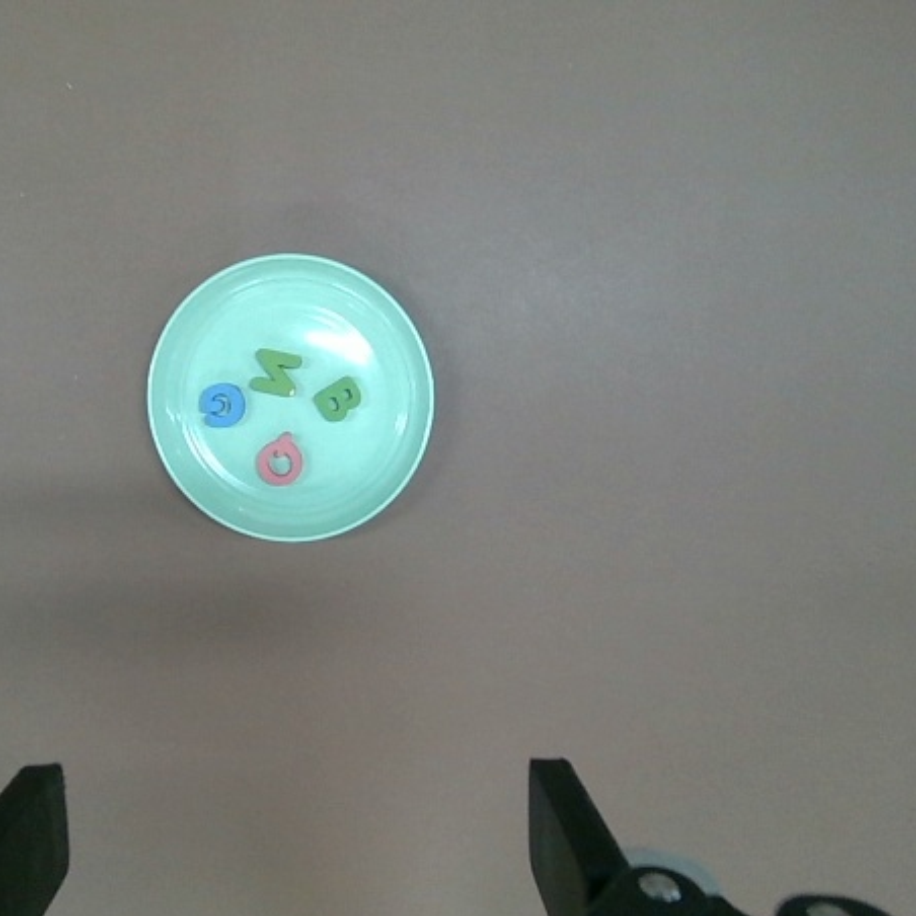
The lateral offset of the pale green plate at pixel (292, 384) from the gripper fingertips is 0.025 metres left.
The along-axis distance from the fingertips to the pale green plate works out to 0.412 metres.
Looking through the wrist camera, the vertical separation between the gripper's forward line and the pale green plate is 0.088 metres up.
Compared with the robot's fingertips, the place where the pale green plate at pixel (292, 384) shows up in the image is higher.
